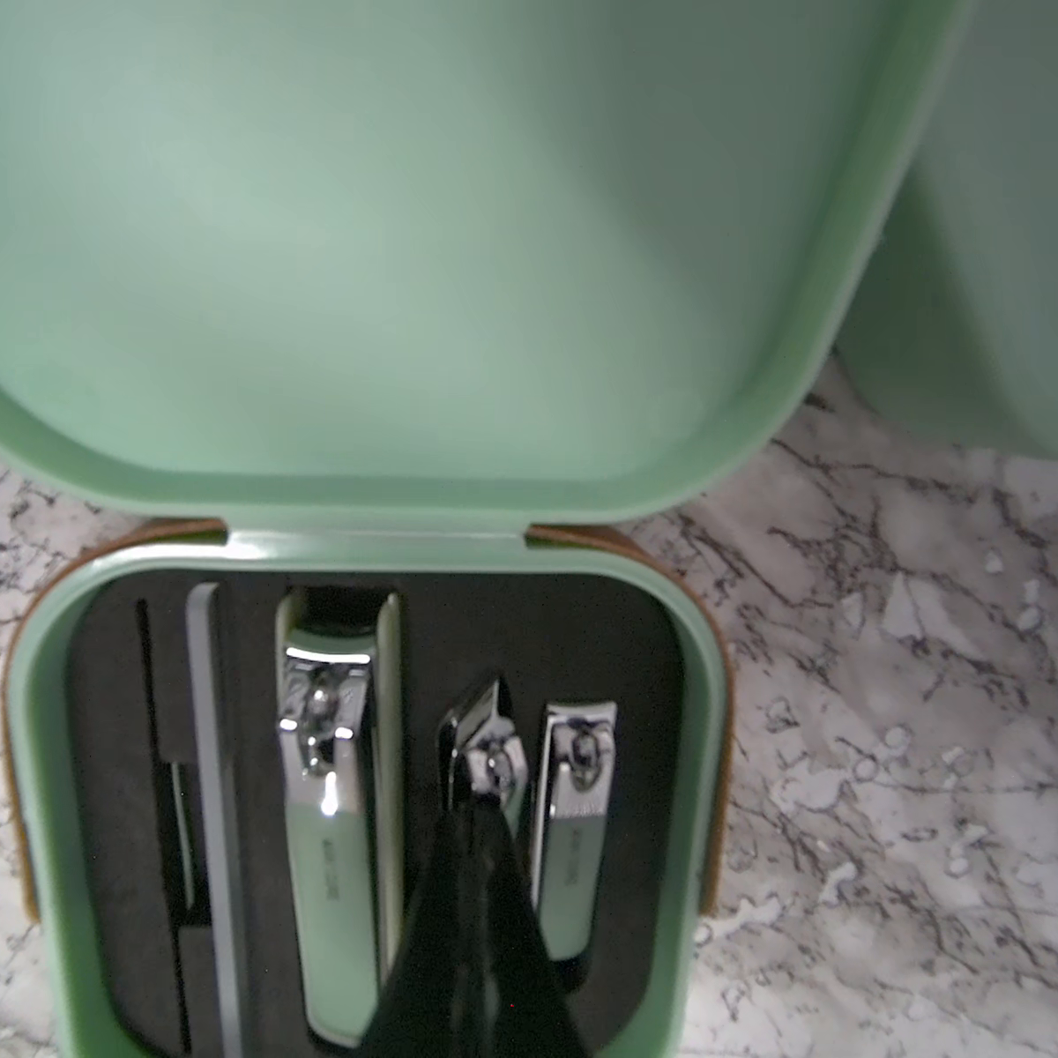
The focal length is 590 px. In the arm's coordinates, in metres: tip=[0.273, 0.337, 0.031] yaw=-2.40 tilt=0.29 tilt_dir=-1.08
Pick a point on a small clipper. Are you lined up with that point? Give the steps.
Small clipper: at (574, 784)
Spot straight below the gripper: (470, 774)
Gap right in the image ≈ 0.017 m
Gap up in the image ≈ 0.008 m
Image right, in the arm's axes = (cos(yaw), sin(yaw)) = (cos(-2.40), sin(-2.40)) = (-0.737, -0.675)
Image up, in the arm's axes = (-sin(yaw), cos(yaw)) = (0.675, -0.737)
Move = gap right × image right + gap up × image up = 0.017 × (-0.737, -0.675) + 0.008 × (0.675, -0.737) = (-0.007, -0.017) m
Target = tip + move = (0.273, 0.337) + (-0.007, -0.017) = (0.266, 0.320) m
Length of the move = √((-0.007)² + (-0.017)²) = 0.018 m
Lined up (within 0.02 m)? 0.018 < 0.02, so yes
